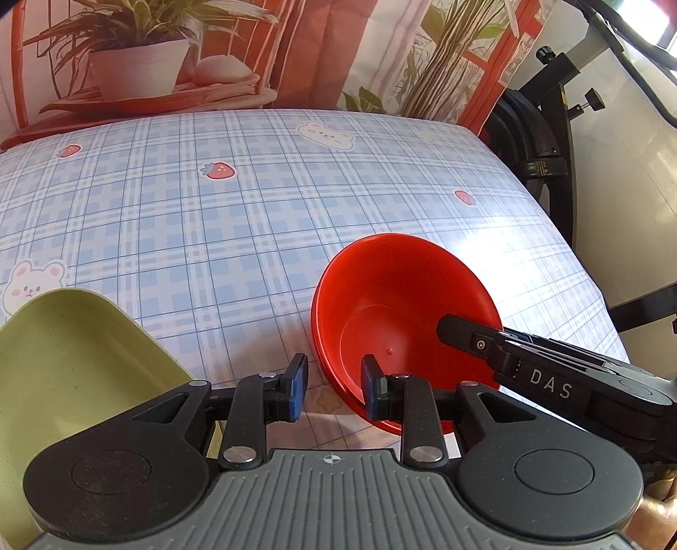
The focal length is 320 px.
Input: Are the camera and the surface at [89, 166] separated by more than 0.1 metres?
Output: Yes
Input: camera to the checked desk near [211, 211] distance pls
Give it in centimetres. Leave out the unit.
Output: 23.6
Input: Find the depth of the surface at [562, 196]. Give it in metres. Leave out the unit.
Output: 0.593
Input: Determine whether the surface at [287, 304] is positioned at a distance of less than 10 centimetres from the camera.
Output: No
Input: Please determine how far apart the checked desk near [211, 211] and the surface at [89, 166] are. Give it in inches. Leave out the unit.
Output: 5.9
